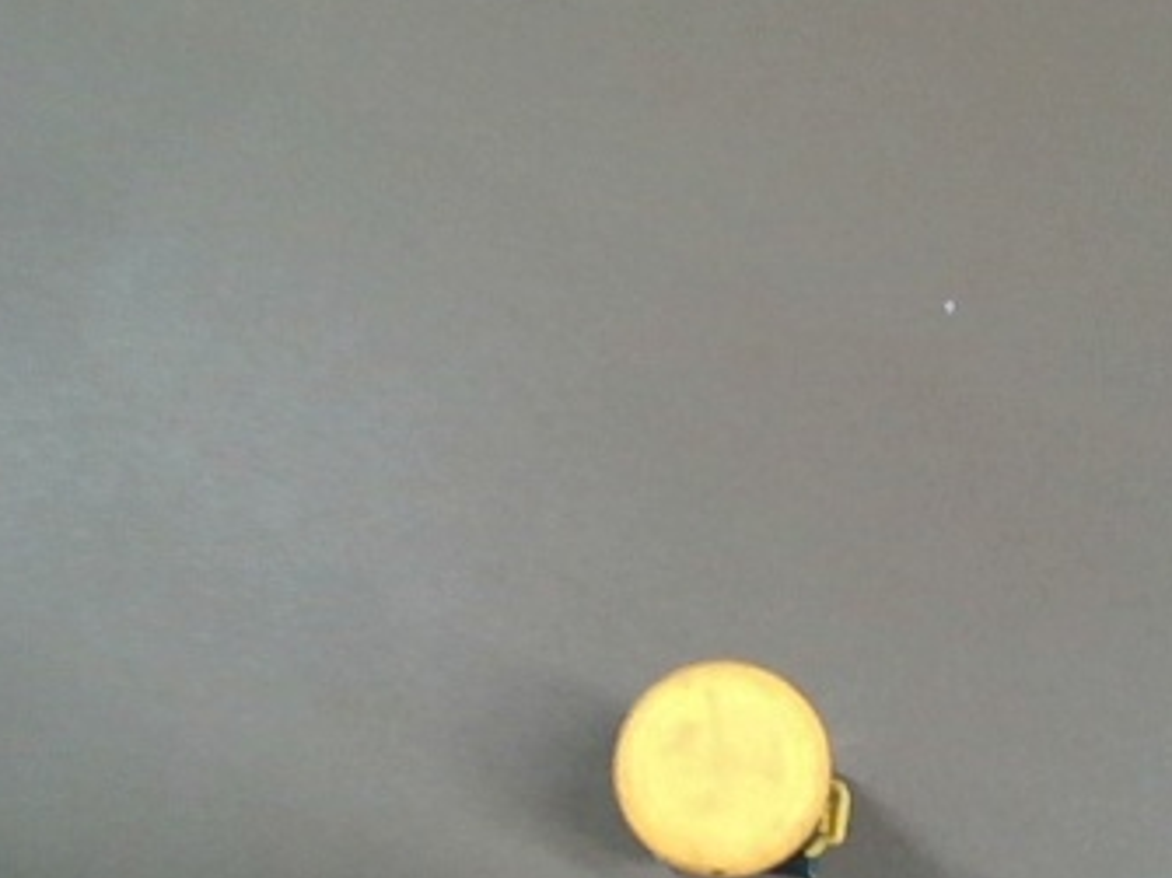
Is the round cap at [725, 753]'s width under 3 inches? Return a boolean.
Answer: True
